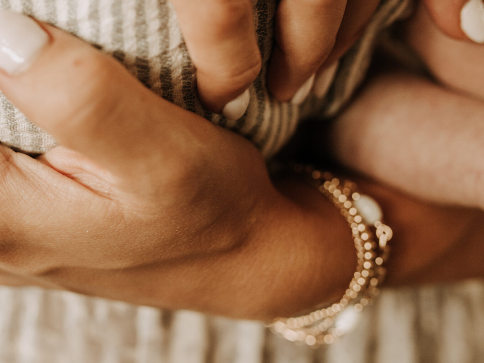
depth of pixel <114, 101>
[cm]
17.1
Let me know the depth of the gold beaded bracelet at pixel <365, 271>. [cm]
25.4
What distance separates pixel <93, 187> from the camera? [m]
0.200
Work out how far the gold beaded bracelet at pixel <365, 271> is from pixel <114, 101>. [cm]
12.6
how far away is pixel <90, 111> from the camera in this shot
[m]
0.169
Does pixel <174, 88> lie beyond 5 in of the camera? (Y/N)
Y
